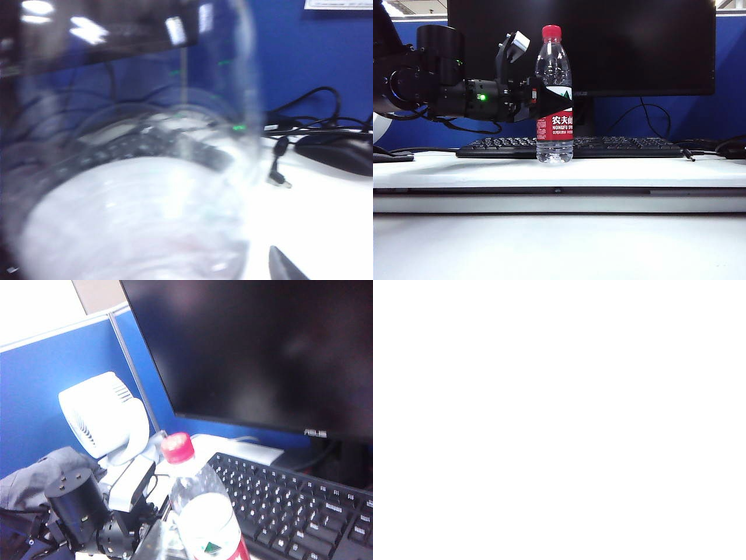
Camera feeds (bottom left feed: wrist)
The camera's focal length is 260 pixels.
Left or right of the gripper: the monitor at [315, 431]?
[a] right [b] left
a
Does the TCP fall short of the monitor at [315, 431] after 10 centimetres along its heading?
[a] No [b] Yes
b
